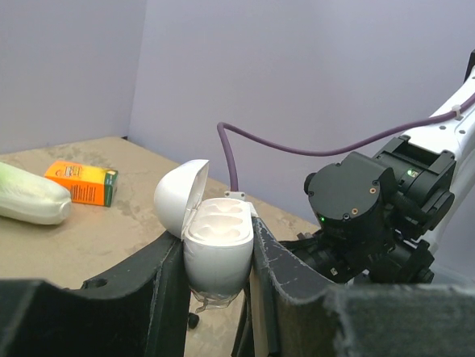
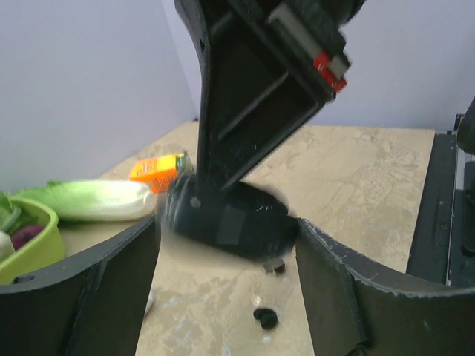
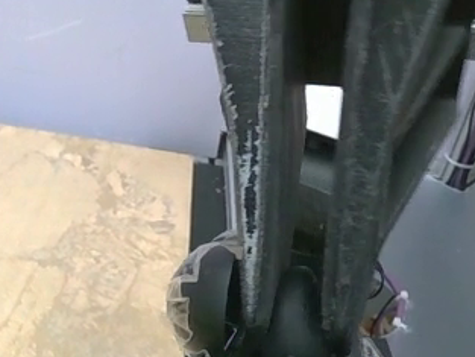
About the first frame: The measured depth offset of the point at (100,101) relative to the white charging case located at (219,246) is 75.7 centimeters.
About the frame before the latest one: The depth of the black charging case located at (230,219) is 12.6 centimeters.
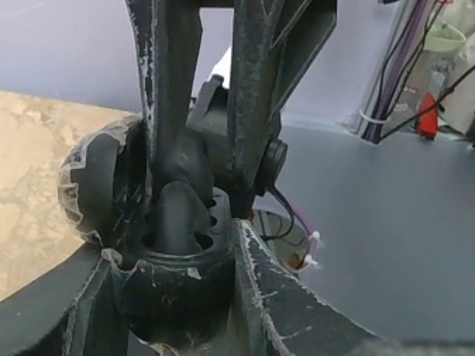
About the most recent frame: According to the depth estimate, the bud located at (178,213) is 12.2 centimeters from the camera.
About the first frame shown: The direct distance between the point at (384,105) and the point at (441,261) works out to 37.7 centimeters.
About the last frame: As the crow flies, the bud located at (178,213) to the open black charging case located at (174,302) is 2.4 centimeters.
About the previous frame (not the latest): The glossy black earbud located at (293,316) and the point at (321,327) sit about 0.6 centimeters from each other.
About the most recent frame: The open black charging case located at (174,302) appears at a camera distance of 10.4 centimeters.
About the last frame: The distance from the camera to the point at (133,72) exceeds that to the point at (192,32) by 55.0 centimeters.
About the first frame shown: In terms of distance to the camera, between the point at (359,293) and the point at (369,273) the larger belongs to the point at (369,273).
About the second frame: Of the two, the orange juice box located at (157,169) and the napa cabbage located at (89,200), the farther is the orange juice box.
